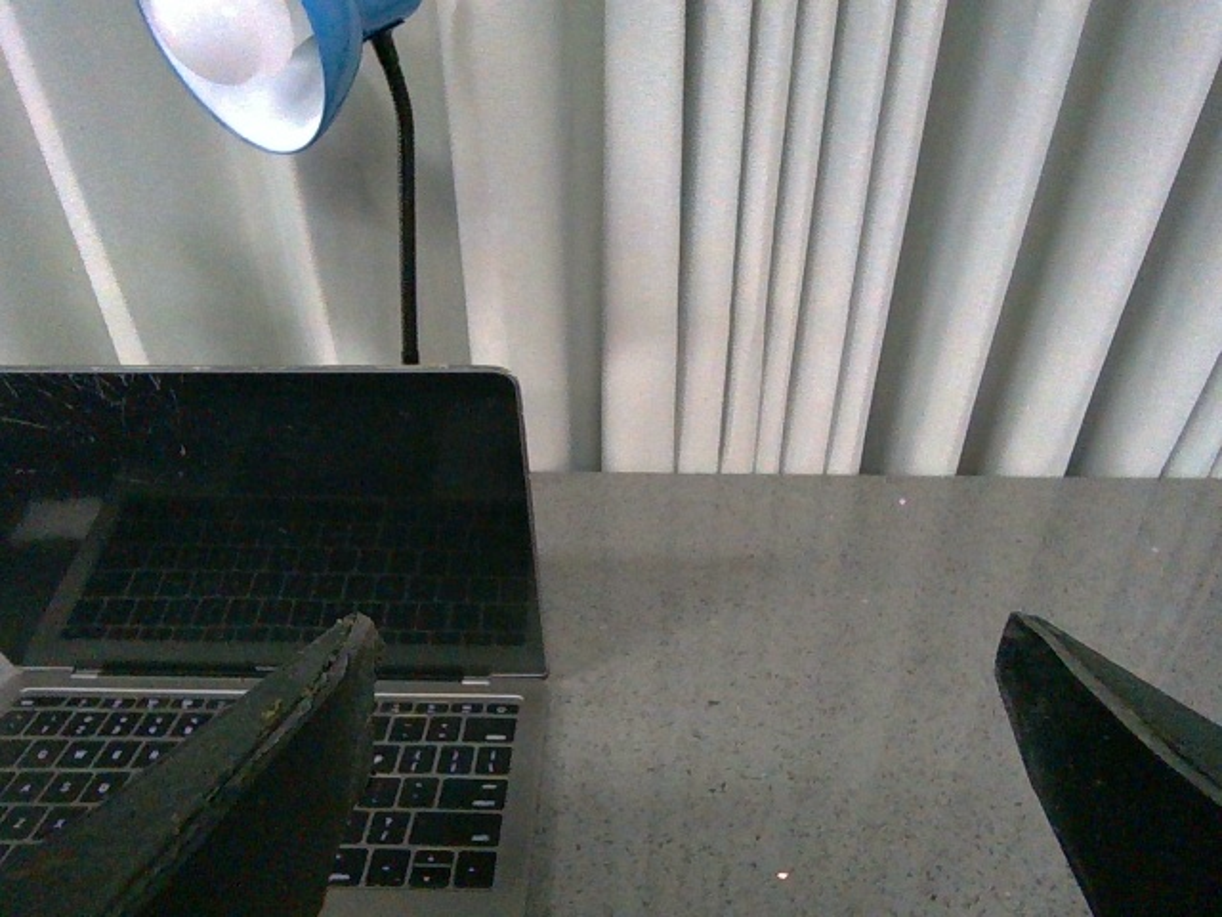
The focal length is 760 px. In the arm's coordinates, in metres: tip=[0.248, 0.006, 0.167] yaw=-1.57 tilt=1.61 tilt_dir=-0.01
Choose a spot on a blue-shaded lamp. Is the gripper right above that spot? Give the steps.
Blue-shaded lamp: pixel (270, 67)
Going straight down, the gripper lands: below the picture
Error right in the picture: about -0.162 m
Error up in the picture: about 0.312 m
Picture right, in the arm's axes = (cos(yaw), sin(yaw)) = (cos(-1.57), sin(-1.57)) = (0.001, -1.000)
Picture up, in the arm's axes = (-sin(yaw), cos(yaw)) = (1.000, 0.001)
Move = error right * picture right + error up * picture up = -0.162 * (0.001, -1.000) + 0.312 * (1.000, 0.001) = (0.312, 0.162) m
Target = tip + move = (0.248, 0.006) + (0.312, 0.162) = (0.560, 0.168) m
Distance to move = sqrt(0.312^2 + 0.162^2) = 0.352 m
Lined up (within 0.02 m)? 0.352 >= 0.02, so no
